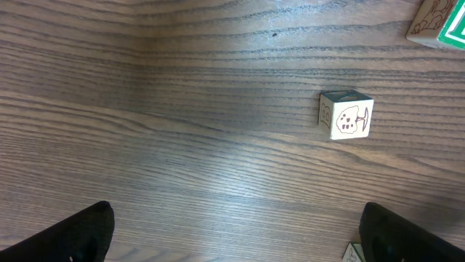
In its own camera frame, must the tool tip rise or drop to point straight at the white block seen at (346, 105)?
Up
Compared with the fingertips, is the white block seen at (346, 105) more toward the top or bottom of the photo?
Top
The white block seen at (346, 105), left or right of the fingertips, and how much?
Right: 83 millimetres
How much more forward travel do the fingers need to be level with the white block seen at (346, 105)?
93 millimetres
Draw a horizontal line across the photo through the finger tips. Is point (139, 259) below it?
Yes
